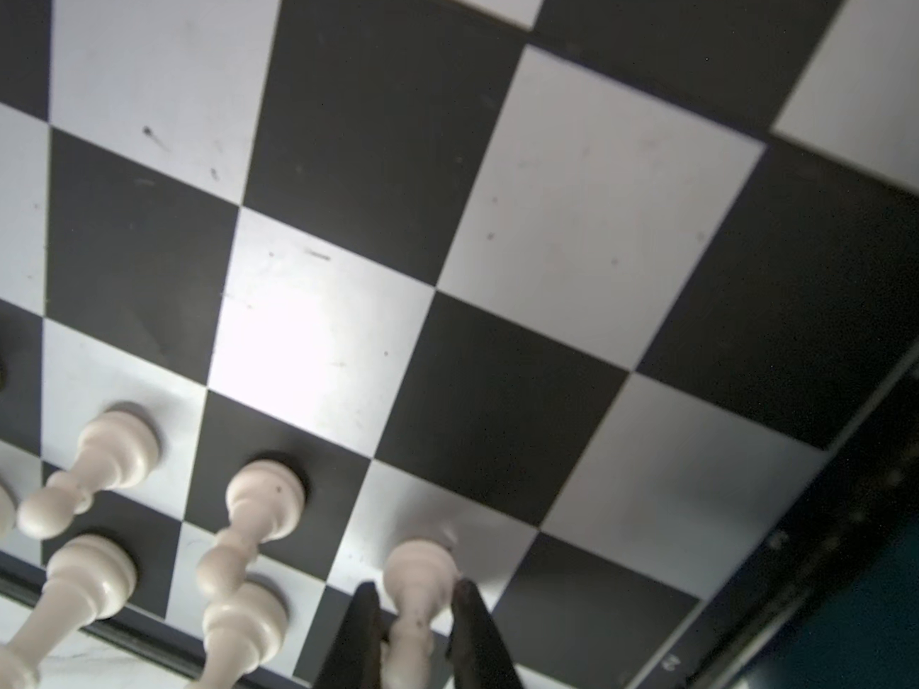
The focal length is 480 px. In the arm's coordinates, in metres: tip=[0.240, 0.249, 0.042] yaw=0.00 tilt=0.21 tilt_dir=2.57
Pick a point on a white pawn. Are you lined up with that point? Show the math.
White pawn: at (416, 567)
Where the gripper would land: (406, 608)
Error right in the image ≈ 0.001 m
Error up in the image ≈ 0.006 m
Image right, in the arm's axes = (cos(yaw), sin(yaw)) = (cos(0.00), sin(0.00)) = (1.000, 0.000)
Image up, in the arm's axes = (-sin(yaw), cos(yaw)) = (0.000, 1.000)
Move = error right × image right + error up × image up = 0.001 × (1.000, 0.000) + 0.006 × (0.000, 1.000) = (0.001, 0.006) m
Goal = tip + move = (0.240, 0.249) + (0.001, 0.006) = (0.241, 0.255) m
Distance to move = √(0.001² + 0.006²) = 0.006 m
Lined up (within 0.02 m)? 0.006 < 0.02, so yes
